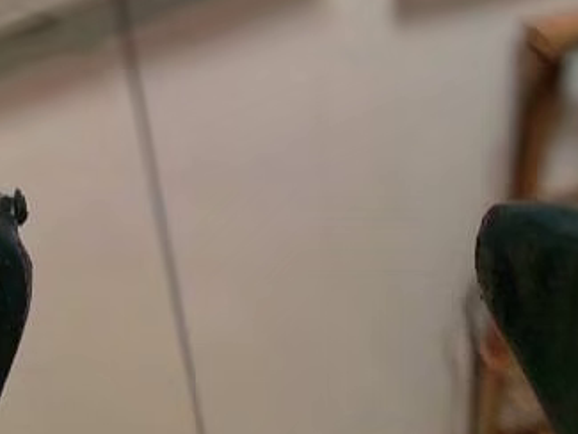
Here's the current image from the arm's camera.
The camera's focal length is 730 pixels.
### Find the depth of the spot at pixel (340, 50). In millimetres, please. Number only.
511

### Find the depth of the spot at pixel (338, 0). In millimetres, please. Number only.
486

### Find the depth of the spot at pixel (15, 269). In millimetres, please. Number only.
91

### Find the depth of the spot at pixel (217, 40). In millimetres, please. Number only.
478

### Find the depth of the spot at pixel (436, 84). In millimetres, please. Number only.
553

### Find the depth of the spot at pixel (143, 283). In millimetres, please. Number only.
594

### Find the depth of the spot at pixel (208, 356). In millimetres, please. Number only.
677

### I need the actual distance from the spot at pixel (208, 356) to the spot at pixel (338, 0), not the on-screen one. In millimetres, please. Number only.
351

